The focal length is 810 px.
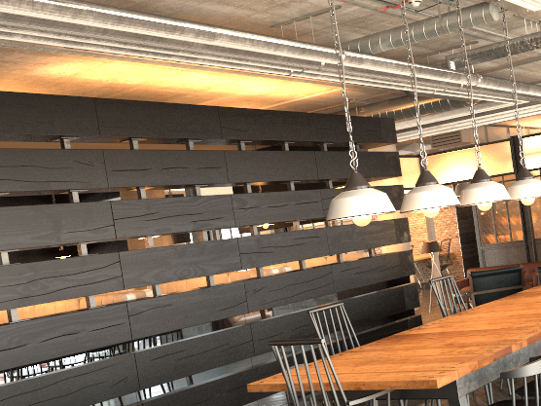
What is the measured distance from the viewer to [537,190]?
544 cm

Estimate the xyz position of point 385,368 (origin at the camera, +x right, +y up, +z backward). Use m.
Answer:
(0.56, -0.82, -3.96)

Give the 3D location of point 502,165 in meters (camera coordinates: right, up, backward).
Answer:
(3.91, 0.68, -13.44)

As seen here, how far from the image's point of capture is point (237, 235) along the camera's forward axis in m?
19.3

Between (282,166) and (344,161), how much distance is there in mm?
968

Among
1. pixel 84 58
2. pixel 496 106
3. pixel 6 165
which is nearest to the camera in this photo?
pixel 6 165

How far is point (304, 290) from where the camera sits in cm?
793

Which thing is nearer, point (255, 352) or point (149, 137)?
point (149, 137)

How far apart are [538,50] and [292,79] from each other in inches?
99.6

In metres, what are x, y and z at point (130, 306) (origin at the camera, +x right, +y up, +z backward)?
(-1.01, -0.79, -6.52)

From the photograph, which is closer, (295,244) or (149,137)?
(149,137)

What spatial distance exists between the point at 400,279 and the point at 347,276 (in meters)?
1.03

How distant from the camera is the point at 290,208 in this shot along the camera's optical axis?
7958 millimetres

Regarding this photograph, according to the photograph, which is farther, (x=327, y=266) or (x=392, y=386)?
(x=327, y=266)

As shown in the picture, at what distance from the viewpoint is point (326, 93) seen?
9.46 m

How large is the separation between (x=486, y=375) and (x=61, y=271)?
3.39m

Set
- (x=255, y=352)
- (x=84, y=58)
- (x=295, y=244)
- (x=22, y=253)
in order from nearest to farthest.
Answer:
(x=84, y=58) < (x=255, y=352) < (x=295, y=244) < (x=22, y=253)

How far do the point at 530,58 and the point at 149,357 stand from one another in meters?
4.96

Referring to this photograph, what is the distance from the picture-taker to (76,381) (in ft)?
20.0

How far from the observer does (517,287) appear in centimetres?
1003

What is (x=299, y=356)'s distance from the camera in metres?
7.75

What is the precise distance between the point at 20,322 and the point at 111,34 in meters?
2.19

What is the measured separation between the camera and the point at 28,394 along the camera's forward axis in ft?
19.2
